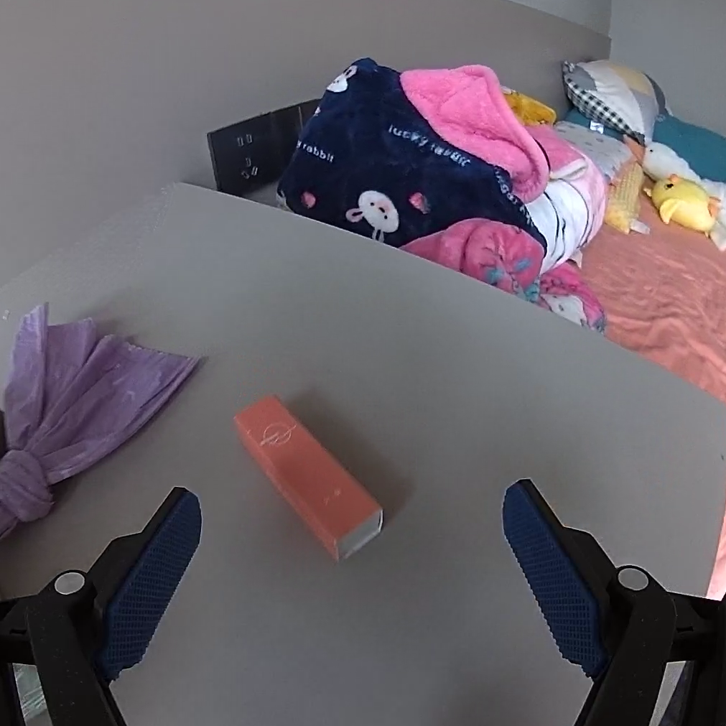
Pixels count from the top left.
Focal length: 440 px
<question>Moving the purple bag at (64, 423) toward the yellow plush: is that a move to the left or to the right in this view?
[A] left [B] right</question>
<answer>[B] right</answer>
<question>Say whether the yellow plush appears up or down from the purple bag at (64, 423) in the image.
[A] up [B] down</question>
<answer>[A] up</answer>
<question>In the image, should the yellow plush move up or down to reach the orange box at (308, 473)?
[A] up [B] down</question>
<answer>[B] down</answer>
